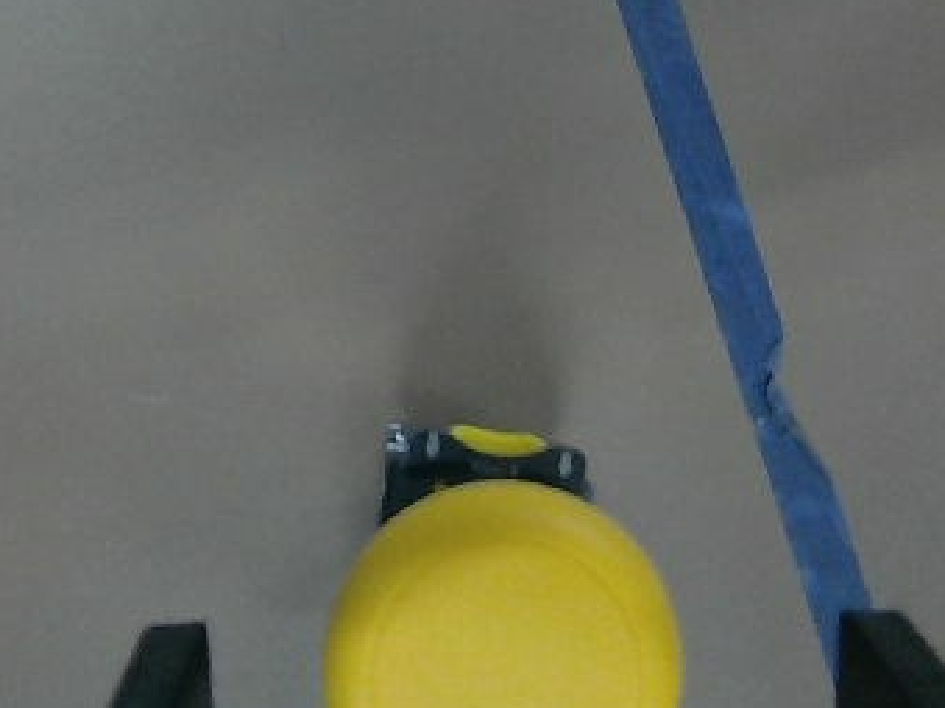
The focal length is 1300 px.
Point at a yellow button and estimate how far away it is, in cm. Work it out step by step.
Position in the image: (503, 653)
Edges: (327, 667), (681, 667)
Size in pixels = 681 - 327 = 354 px
Real size ≈ 4.5 cm
Distance = focal length · real size / size in pixels = 1300 · 4.5 / 354 = 16.5 cm
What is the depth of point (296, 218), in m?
0.218
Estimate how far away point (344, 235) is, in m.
0.218
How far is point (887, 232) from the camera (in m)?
0.220
